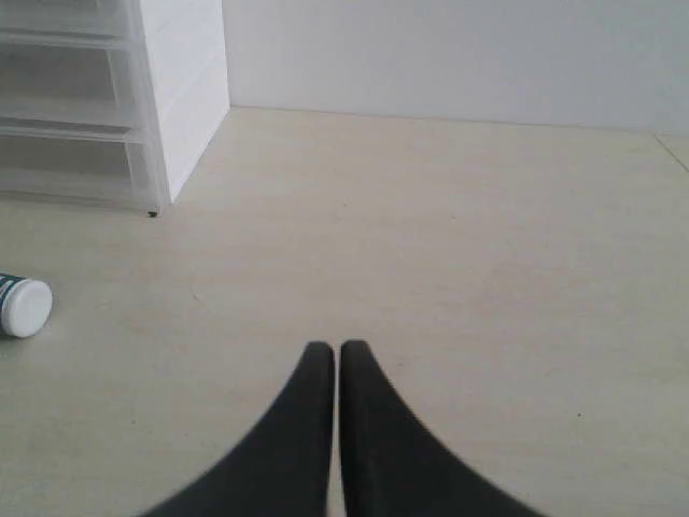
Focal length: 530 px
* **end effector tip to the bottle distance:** 26.9 cm
